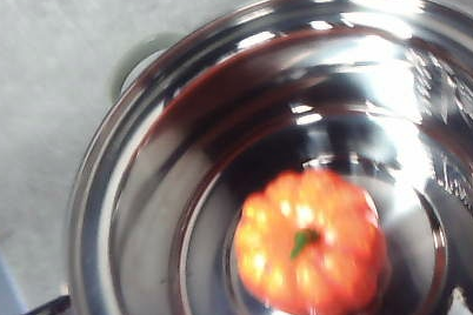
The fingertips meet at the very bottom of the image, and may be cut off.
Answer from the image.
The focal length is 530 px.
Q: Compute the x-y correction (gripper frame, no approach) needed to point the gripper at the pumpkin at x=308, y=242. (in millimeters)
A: right: 23 mm; down: 38 mm
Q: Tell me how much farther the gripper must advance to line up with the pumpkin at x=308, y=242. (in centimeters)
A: 12.1 cm
